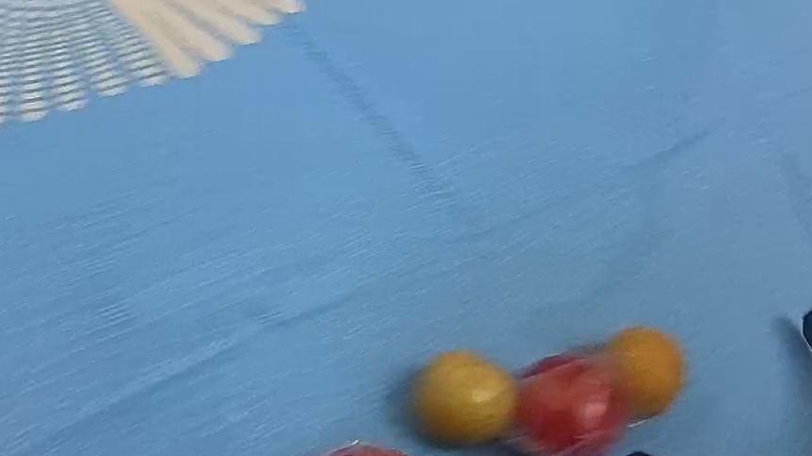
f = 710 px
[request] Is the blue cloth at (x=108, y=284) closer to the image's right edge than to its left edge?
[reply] no
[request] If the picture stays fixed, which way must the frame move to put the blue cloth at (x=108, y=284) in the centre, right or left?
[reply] left
